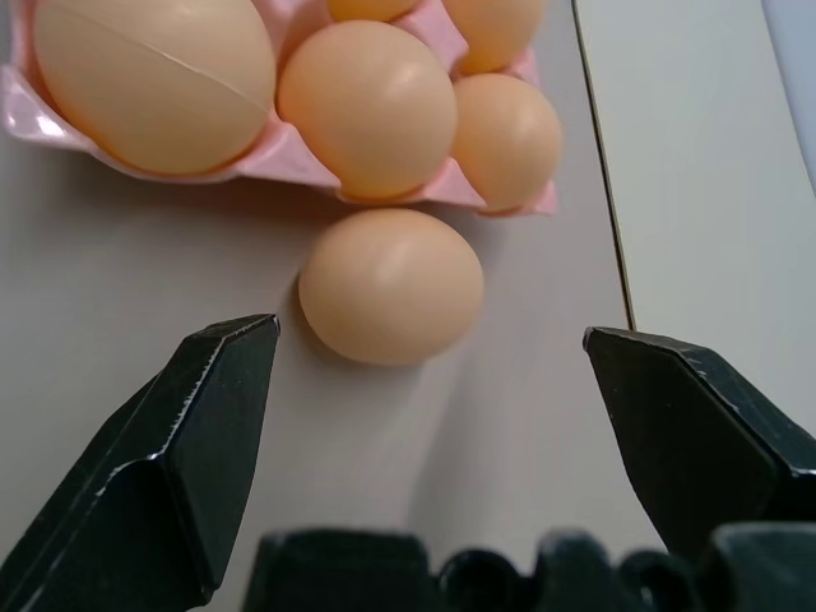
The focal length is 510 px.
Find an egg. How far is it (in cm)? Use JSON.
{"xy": [392, 284], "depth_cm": 10.9}
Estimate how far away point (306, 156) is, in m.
0.106
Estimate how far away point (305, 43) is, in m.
0.111
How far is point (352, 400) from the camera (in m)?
0.127
